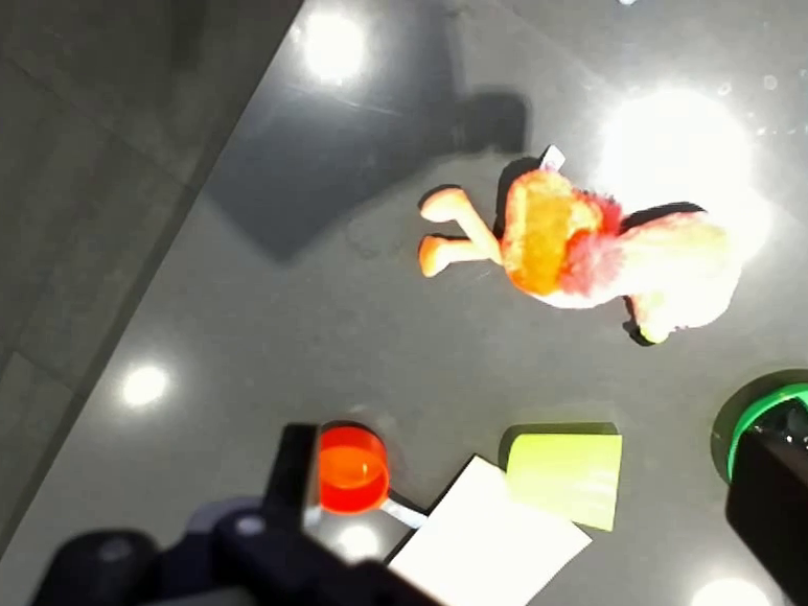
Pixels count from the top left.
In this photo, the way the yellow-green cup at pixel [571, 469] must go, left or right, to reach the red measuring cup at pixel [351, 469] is left.
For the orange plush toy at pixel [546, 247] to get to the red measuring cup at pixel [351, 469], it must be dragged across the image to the left.
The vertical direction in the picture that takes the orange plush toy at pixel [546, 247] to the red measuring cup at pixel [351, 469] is down.
